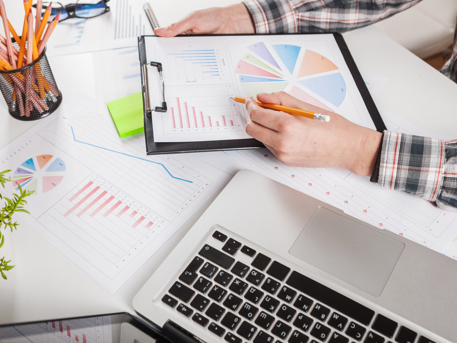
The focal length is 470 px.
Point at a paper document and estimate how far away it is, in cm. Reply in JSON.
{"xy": [245, 76], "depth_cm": 67.8}
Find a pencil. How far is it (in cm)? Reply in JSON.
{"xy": [288, 110], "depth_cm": 59.5}
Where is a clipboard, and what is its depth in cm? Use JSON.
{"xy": [222, 143], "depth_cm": 60.2}
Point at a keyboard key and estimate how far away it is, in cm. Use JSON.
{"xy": [331, 298], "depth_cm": 49.0}
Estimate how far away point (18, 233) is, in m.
0.55
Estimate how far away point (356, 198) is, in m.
0.59
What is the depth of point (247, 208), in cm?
56.0
